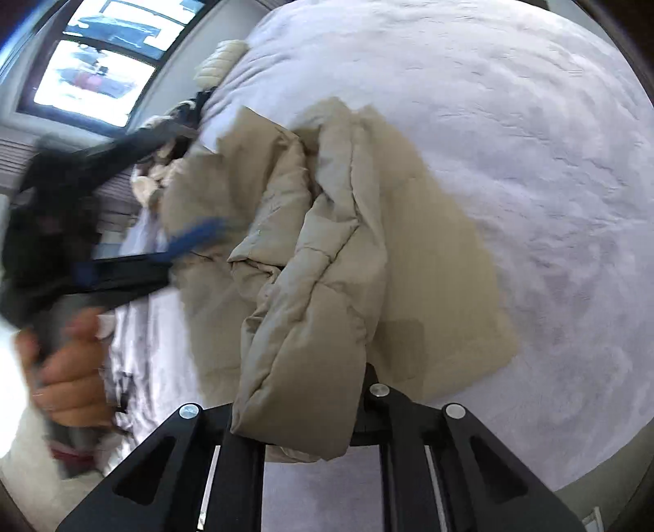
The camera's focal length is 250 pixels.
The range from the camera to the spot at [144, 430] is 64.2 cm.
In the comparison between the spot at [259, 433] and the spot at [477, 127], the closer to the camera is the spot at [259, 433].
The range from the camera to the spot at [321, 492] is 20.3 cm.
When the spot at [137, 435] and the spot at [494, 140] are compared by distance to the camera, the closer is the spot at [494, 140].
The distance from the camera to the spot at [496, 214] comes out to 14.6 cm.
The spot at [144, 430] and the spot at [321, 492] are 84.2 cm apart.
